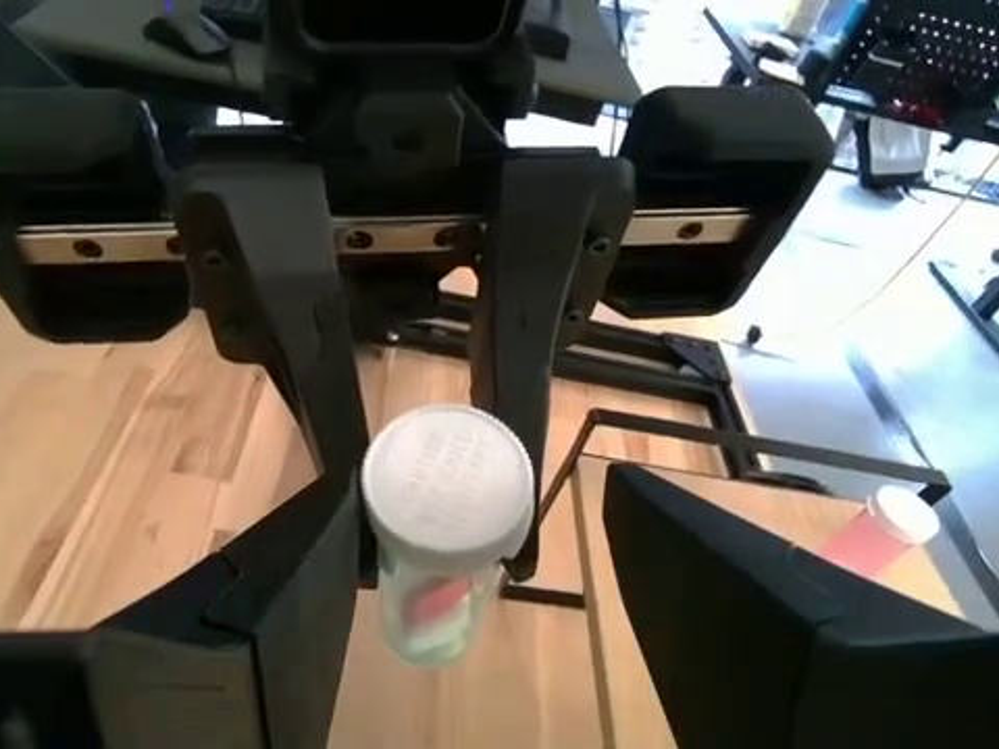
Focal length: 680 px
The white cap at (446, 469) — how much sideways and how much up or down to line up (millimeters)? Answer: left by 8mm and up by 8mm
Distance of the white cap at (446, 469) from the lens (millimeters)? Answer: about 99mm
